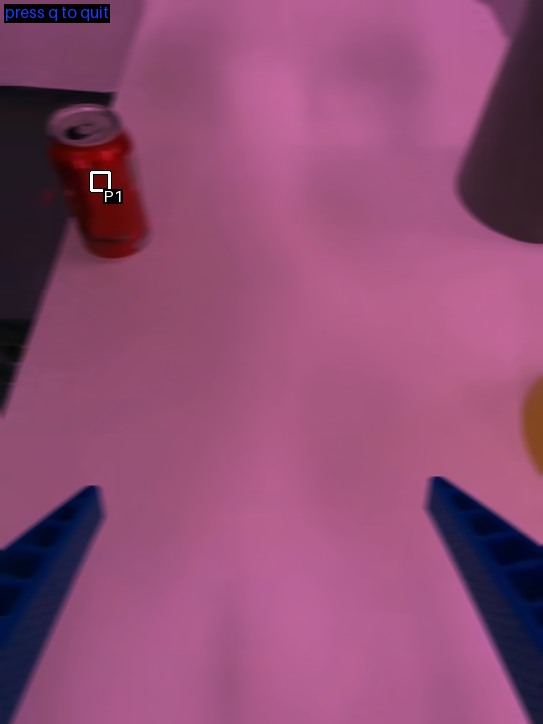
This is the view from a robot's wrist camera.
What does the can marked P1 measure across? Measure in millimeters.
65 mm

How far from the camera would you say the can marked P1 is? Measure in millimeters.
358 mm

